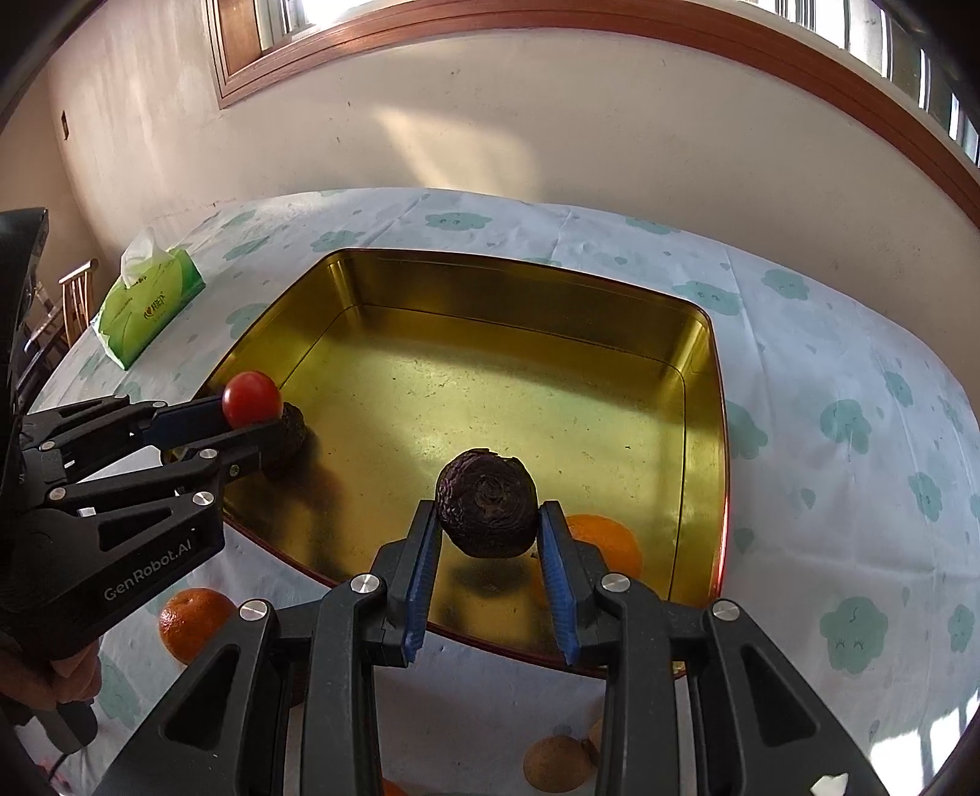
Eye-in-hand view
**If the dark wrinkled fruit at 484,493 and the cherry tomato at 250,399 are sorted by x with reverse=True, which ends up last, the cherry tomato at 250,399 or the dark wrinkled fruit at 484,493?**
the cherry tomato

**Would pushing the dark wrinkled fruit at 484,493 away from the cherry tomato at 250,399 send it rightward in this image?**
yes

